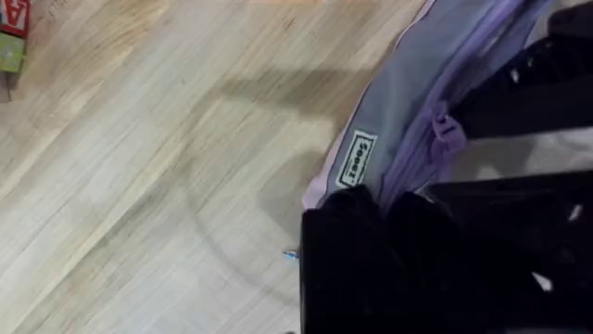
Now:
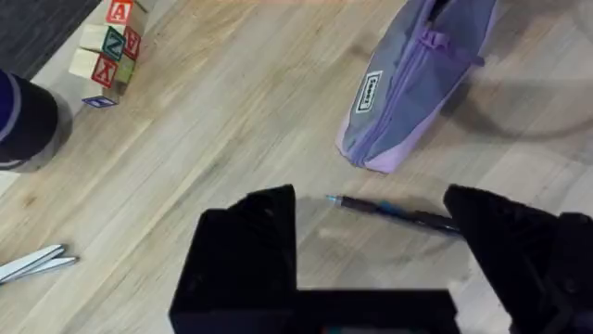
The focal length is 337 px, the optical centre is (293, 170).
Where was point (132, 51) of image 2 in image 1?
[17, 26]
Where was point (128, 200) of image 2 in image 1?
[40, 232]
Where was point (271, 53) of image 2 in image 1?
[223, 51]
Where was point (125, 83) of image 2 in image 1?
[15, 73]
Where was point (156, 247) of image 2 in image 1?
[81, 288]
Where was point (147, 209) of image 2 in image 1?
[66, 244]
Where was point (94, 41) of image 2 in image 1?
out of view
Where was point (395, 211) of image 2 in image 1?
hidden
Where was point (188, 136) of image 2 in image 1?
[112, 158]
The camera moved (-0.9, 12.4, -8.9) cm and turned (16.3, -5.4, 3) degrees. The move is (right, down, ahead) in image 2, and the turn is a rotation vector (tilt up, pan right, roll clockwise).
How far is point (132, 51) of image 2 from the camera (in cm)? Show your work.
Same point in image 1: (17, 26)
Lens distortion: small
With the camera's turn undone = (17, 26) rotated by (-16.3, 5.4, -3) degrees = (78, 147)
Parallax in y = 147 - 51 = 96 px
Pixels from centre = 147 - 170 = -23 px
Depth = (focal length * move down - pixels from centre * move ahead) / parallax = (337 * 12.4 - (-23) * (-8.9)) / 96 = (4178.8 - 204.7) / 96 = 3974.1 / 96 = 41.4 cm
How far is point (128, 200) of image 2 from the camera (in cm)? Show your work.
Same point in image 1: (40, 232)
Lens distortion: small
With the camera's turn undone = (40, 232) rotated by (-16.3, 5.4, -3) degrees = (70, 345)
Parallax in y = 345 - 200 = 145 px
Pixels from centre = 345 - 170 = 175 px
Depth = (focal length * move down - pixels from centre * move ahead) / parallax = (337 * 12.4 - 175 * (-8.9)) / 145 = (4178.8 - (-1557.5)) / 145 = 5736.3 / 145 = 39.6 cm
